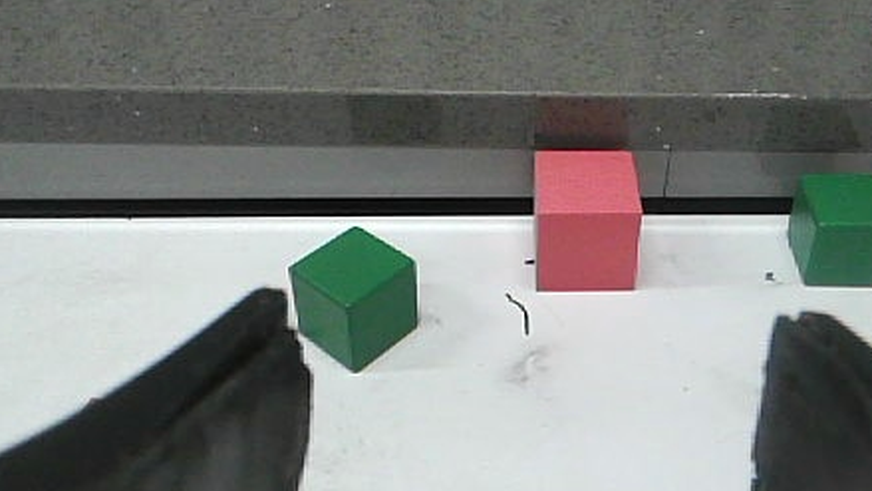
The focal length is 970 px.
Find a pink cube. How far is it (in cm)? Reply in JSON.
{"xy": [584, 189], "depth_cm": 55.6}
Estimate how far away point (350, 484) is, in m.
0.463
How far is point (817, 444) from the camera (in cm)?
9.8
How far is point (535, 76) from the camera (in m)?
0.593
